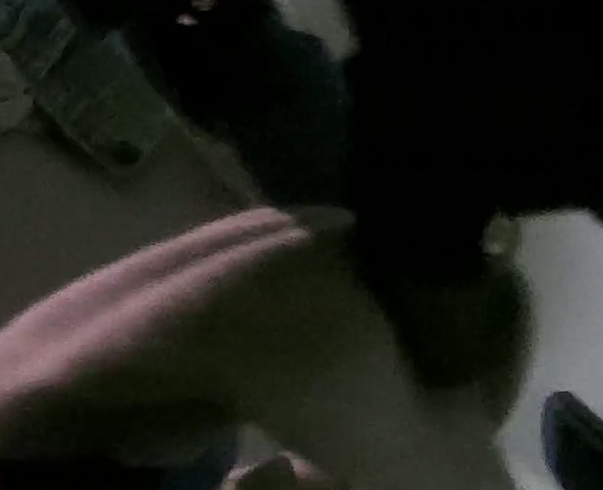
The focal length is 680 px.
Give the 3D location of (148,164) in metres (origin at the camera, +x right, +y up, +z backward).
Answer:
(-0.139, 0.071, -0.600)

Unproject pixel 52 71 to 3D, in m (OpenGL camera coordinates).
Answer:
(-0.197, 0.131, -0.495)

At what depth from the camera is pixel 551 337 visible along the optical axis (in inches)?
23.32

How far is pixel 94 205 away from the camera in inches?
20.23

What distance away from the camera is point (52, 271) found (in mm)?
428

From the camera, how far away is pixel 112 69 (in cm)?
55.2

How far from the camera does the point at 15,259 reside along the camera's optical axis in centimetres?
41.2

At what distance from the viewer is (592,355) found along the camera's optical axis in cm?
57.7

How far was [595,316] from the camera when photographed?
0.573 m

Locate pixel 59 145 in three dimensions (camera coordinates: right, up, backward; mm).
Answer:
(-196, 77, -521)

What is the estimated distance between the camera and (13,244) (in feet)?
1.375

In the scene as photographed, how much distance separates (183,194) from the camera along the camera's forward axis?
2.010ft
